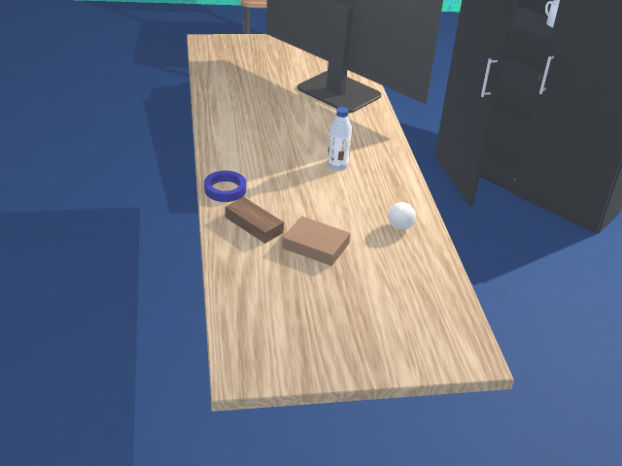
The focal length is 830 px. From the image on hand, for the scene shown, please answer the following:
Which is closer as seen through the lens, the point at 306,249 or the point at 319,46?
the point at 306,249

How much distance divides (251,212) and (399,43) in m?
0.695

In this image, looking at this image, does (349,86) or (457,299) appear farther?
(349,86)

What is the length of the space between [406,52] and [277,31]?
1.626ft

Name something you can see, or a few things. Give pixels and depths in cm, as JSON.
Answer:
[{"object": "ball", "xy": [401, 216], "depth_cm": 196.8}, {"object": "monitor", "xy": [361, 45], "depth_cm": 240.2}]

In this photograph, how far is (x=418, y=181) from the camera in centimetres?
218.6

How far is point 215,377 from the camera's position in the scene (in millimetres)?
1605

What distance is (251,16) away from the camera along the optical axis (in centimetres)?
477.9

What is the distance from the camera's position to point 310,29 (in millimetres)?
2509

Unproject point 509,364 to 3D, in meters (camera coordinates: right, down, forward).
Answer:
(0.645, 0.427, 2.706)

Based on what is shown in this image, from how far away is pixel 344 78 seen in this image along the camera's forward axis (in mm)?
2485

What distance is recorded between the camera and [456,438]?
8.055 ft

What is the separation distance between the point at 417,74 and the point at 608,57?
1.004 meters

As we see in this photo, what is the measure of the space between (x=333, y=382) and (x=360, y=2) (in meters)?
1.186

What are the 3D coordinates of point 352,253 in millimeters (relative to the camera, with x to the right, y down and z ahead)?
(96, 48, 1929)

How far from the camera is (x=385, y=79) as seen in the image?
7.863 ft

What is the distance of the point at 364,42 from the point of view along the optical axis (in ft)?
7.834

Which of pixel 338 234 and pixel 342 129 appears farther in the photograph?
pixel 342 129
